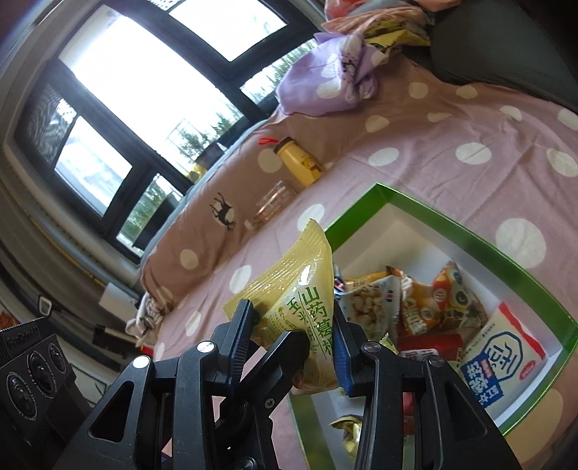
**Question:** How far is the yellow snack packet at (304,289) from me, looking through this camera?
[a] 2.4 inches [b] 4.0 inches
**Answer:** b

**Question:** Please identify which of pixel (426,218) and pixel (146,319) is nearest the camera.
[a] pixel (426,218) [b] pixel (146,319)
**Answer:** a

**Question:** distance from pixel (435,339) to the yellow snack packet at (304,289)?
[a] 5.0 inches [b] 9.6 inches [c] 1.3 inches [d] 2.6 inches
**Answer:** a

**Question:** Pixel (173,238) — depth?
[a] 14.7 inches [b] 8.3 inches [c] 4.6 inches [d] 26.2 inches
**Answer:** d

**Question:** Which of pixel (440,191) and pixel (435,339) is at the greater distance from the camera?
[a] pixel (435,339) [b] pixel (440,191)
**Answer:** b

